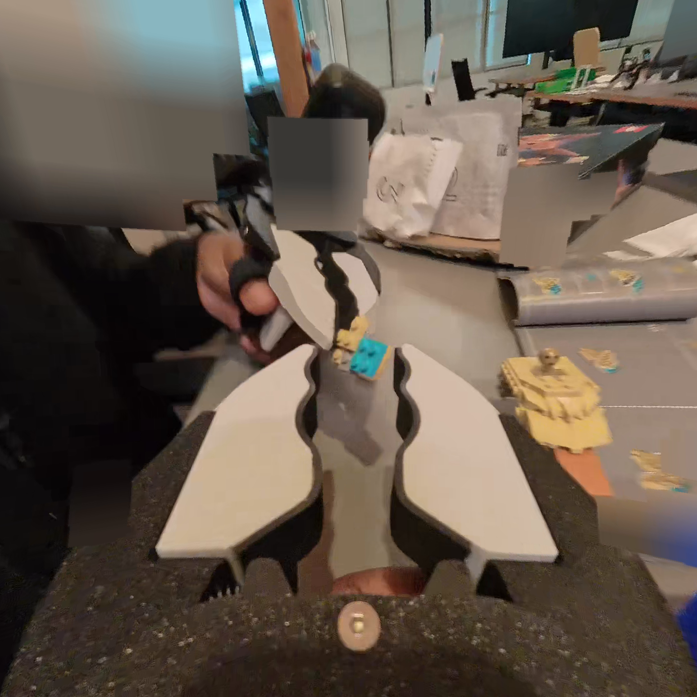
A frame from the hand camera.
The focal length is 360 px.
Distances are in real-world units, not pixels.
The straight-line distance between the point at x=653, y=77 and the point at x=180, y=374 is 364.9 centimetres.
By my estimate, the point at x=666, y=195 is 50.5 centimetres from the camera.
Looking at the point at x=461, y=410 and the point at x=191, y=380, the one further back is the point at x=191, y=380.
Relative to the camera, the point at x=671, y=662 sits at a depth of 4.5 centimetres.
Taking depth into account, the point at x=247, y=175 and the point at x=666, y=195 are 62.6 centimetres apart.
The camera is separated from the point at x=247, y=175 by 64.2 centimetres.
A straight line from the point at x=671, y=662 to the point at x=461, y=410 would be 5.7 centimetres long.
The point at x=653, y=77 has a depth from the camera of 259.9 centimetres.
